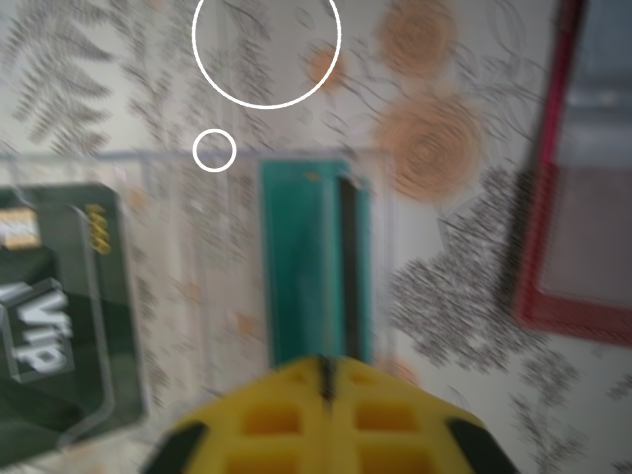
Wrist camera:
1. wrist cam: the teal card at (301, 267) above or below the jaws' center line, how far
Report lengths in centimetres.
0.4 centimeters up.
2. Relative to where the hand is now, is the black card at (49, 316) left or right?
Left.
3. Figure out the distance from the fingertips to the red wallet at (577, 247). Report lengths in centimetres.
9.6 centimeters.
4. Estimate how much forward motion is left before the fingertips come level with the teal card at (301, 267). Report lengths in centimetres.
4.7 centimeters.
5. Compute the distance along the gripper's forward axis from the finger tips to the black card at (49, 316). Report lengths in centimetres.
2.9 centimeters.
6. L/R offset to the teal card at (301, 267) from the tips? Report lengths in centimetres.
0.8 centimeters to the left.
